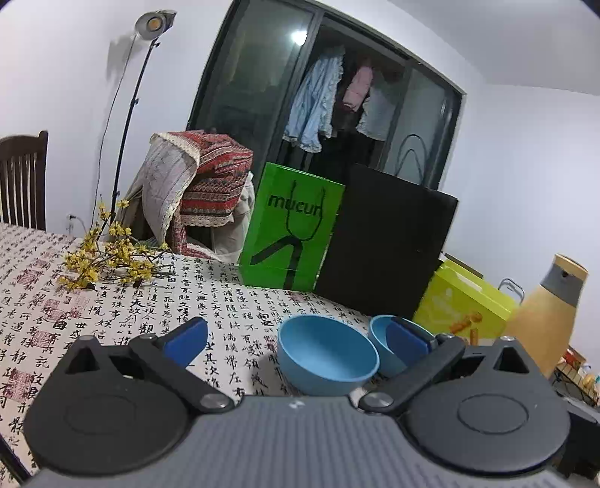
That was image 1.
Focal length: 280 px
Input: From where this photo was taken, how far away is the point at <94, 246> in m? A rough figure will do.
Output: 0.51
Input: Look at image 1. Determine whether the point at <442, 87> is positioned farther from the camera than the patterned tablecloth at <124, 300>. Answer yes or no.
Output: Yes.
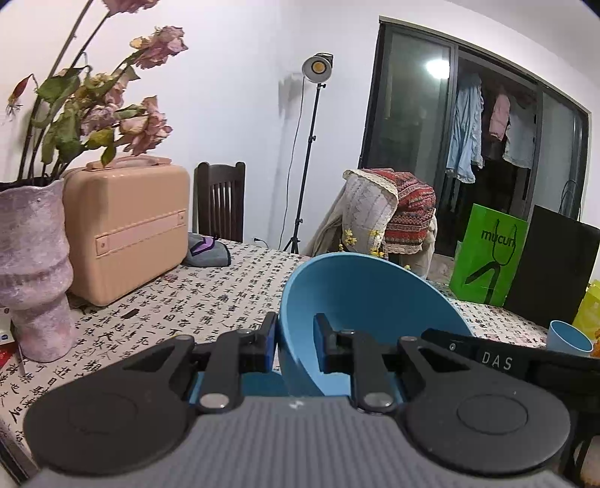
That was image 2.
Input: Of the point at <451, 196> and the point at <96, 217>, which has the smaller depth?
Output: point at <96, 217>
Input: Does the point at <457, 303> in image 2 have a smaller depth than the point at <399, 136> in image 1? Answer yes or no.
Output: Yes.
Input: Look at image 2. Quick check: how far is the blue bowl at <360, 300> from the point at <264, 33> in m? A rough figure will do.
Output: 1.56
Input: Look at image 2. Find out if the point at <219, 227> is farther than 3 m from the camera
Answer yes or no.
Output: No.
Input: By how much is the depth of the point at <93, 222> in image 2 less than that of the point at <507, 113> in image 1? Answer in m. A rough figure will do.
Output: 1.77
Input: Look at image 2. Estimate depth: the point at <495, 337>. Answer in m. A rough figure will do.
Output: 0.53
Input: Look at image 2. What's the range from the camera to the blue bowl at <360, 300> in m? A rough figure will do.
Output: 0.22
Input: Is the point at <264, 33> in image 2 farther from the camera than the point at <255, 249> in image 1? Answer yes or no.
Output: Yes.
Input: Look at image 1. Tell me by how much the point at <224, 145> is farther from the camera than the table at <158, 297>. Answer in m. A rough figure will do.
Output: 0.63
